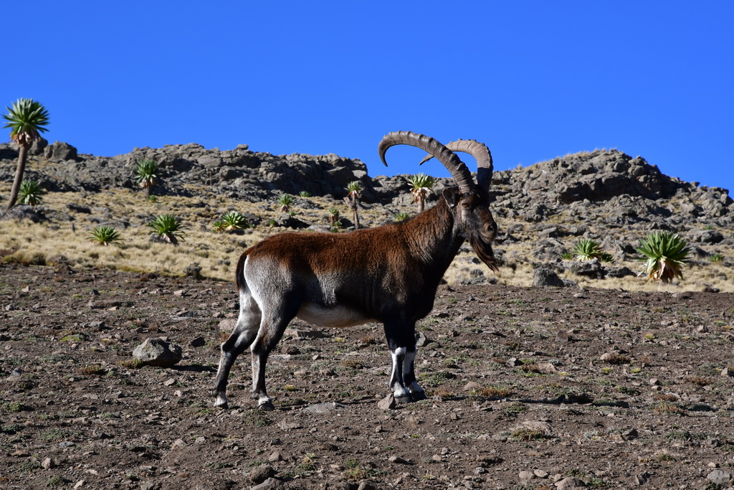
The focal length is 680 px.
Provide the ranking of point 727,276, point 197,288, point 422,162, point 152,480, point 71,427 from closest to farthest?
point 152,480
point 71,427
point 422,162
point 197,288
point 727,276

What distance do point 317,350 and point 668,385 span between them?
19.2ft

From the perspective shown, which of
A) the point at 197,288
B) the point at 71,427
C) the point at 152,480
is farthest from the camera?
the point at 197,288

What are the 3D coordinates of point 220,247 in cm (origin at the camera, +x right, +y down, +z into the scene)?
(-956, 19, 4438)

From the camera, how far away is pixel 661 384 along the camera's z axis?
10.2m

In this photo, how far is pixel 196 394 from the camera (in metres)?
9.43

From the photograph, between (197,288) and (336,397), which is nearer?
(336,397)

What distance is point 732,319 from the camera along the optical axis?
1716cm

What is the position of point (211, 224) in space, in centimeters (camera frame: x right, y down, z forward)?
(-1401, -180, 6116)

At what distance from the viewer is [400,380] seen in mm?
8656

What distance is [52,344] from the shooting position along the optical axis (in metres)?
12.6

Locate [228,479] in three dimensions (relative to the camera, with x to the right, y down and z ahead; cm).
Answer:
(-124, 209, 607)

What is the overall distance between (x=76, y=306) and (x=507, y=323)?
35.8 feet

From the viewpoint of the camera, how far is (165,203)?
73562mm

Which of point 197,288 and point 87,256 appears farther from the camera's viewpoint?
point 87,256

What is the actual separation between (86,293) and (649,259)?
2454 cm

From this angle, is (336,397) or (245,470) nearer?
(245,470)

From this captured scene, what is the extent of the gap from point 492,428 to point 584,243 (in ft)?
123

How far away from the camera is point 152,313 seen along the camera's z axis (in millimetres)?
16719

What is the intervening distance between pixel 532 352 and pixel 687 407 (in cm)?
416

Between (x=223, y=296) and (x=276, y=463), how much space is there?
541 inches

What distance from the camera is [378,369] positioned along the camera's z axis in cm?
1085

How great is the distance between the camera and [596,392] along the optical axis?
952 centimetres
